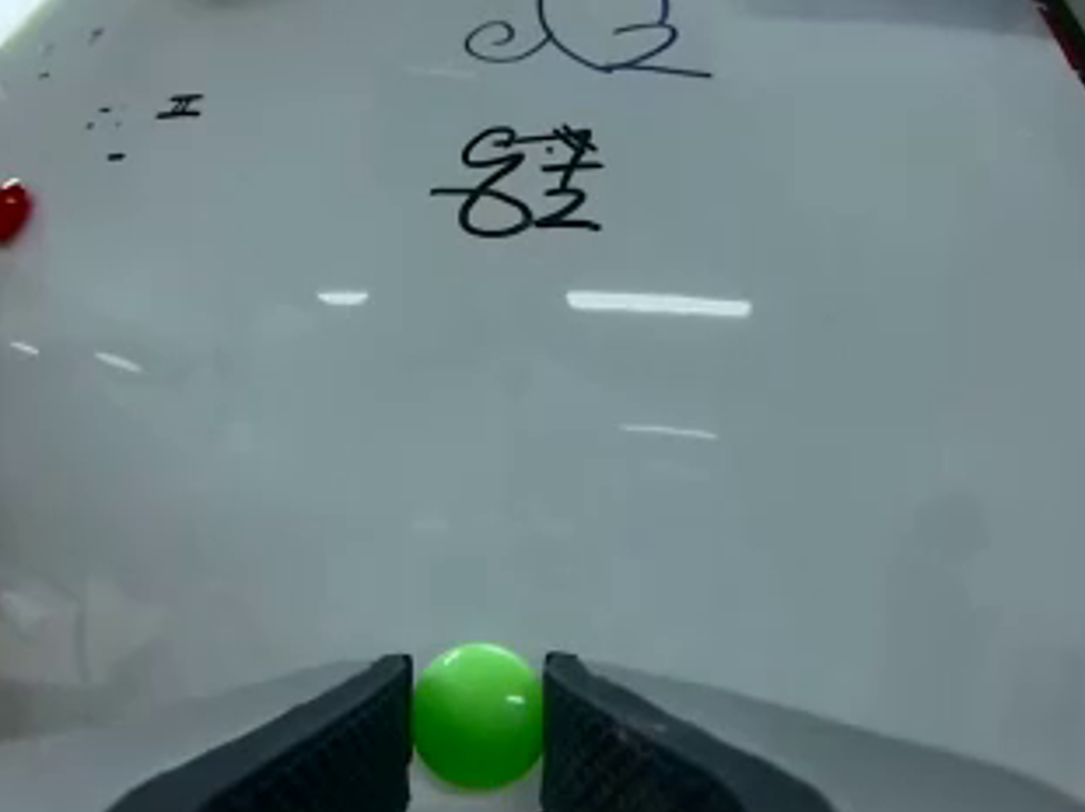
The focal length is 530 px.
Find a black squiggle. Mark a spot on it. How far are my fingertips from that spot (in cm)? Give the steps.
Where the fingertips would meet: at (451, 641), depth ≈ 10.7 cm
Black squiggle: at (526, 183), depth ≈ 15.2 cm
Forward = object depth - fingertip depth = 15.2 - 10.7 = 4.5 cm
Right of the fingertips ≈ 2.0 cm
Down from the fingertips ≈ -11.5 cm
Total distance = √(forward² + right² + down²) = √(4.5² + 2.0² + (-11.5)²) = 12.5 cm
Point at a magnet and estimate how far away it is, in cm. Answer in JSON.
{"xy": [481, 712], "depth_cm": 10.4}
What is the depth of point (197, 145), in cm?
17.5
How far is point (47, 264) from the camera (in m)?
0.168
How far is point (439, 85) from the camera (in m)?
0.168
